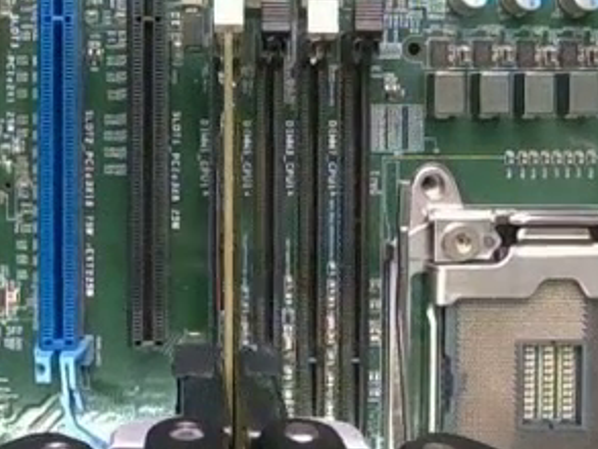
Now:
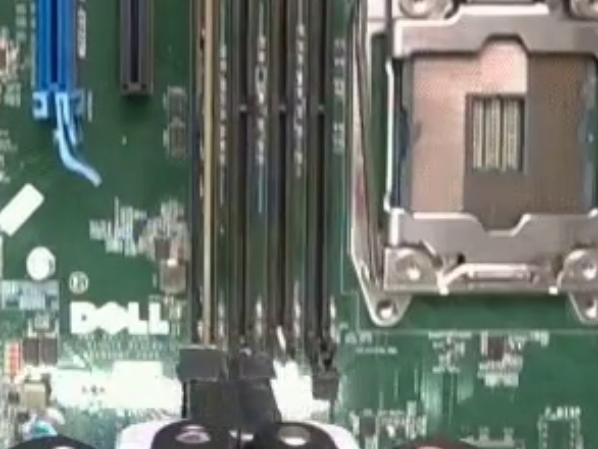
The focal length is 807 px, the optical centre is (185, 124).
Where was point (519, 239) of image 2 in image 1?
out of view
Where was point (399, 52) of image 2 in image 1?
[442, 298]
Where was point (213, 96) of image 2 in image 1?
[234, 344]
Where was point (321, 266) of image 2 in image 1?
out of view
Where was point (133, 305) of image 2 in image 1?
out of view
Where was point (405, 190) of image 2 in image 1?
hidden
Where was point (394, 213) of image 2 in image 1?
out of view
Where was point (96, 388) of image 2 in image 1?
out of view
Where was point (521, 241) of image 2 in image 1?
out of view
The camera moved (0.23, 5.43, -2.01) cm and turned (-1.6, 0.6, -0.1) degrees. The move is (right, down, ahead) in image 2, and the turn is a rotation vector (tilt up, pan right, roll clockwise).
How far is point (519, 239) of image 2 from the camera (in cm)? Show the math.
In image 1: out of view, so can't triangulate
Estimated depth ~ 21.1 cm
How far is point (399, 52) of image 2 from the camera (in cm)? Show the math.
In image 1: (442, 298)
Lens distortion: small
Corrected for the turn = (442, 298) rotated by (1.6, -0.6, 0.1) degrees = (431, 274)
Shift in y = 274 - 52 = 222 px
Pixels from centre = 274 - 124 = 150 px
Depth = (focal length * move down - pixels from centre * move ahead) / shift = (807 * 5.43 - 150 * (-2.01)) / 222 = (4382.01 - (-301.5)) / 222 = 4683.51 / 222 = 21.1 cm
